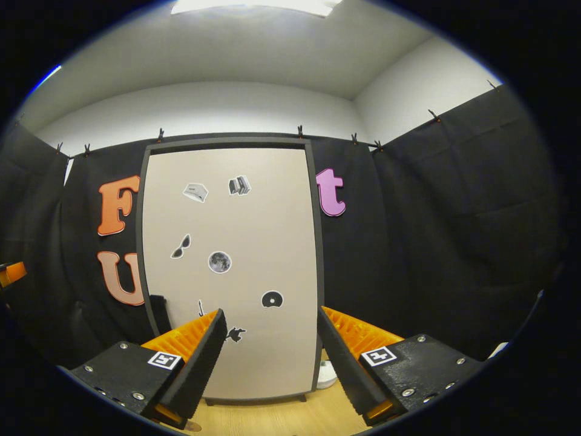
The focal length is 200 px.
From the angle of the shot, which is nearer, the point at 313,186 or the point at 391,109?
the point at 313,186

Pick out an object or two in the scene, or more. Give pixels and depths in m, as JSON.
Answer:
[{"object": "cabinet", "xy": [230, 266], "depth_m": 0.390}, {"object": "dark handle", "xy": [159, 308], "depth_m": 0.318}]

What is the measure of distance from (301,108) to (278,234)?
184.4cm

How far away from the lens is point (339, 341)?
3.68 inches

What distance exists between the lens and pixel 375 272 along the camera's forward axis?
3.896ft

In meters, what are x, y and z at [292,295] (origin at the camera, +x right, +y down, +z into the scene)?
(0.009, 0.203, 0.419)

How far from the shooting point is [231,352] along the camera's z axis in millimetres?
354

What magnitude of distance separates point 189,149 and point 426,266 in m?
1.252

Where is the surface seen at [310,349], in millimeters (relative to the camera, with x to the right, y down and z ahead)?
(67, 398, 411)

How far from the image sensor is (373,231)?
128.3 centimetres

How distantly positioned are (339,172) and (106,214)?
155.3cm

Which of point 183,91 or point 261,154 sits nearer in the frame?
point 261,154

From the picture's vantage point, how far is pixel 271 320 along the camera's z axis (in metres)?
0.396

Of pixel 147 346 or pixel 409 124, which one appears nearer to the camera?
pixel 147 346

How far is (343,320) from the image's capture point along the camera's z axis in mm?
120

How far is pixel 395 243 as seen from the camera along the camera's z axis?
1.174m

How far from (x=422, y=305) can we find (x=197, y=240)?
4.032 ft

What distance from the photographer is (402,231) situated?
1.119 metres
